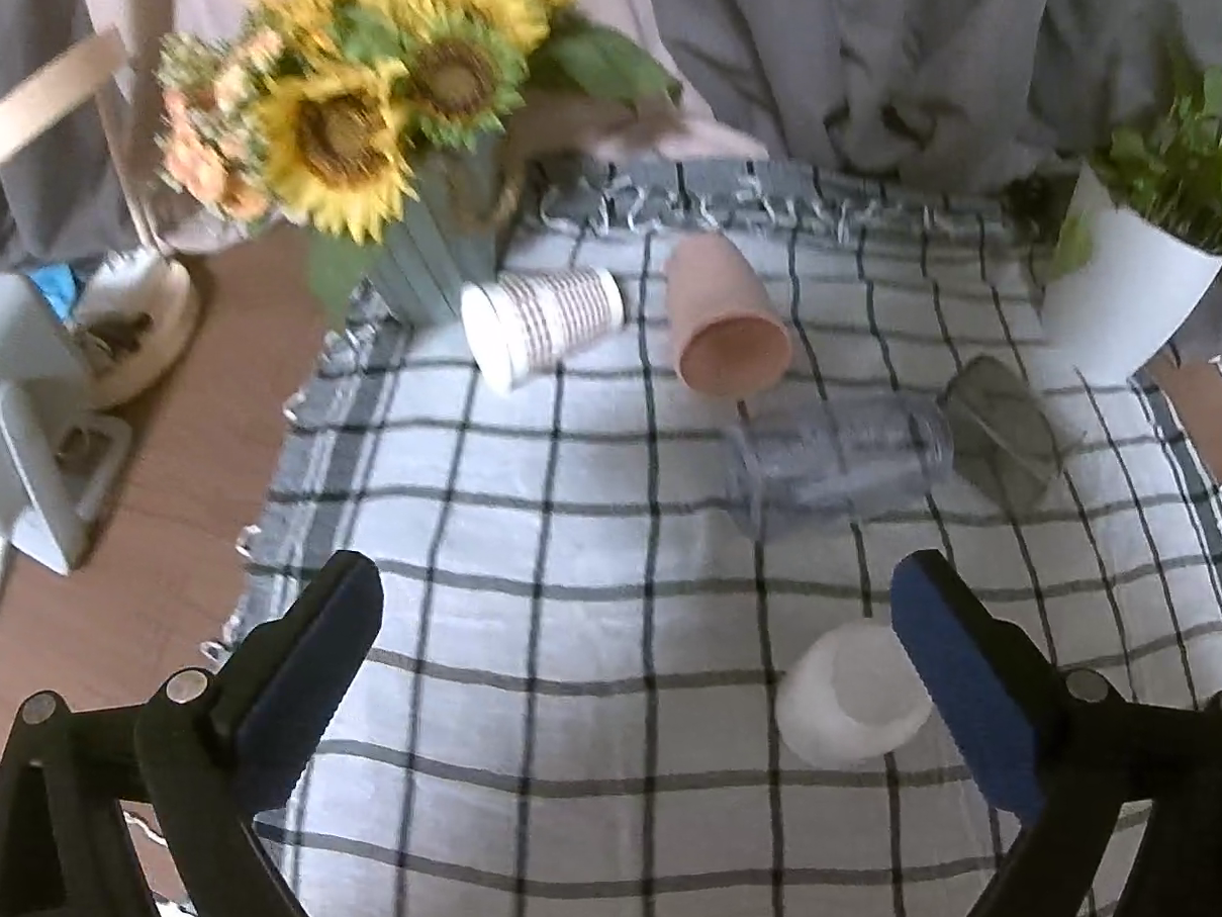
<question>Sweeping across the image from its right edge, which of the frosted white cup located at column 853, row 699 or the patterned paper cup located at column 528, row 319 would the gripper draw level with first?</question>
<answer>the frosted white cup</answer>
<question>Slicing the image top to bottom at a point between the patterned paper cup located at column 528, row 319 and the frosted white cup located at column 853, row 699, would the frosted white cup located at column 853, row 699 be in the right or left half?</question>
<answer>right</answer>
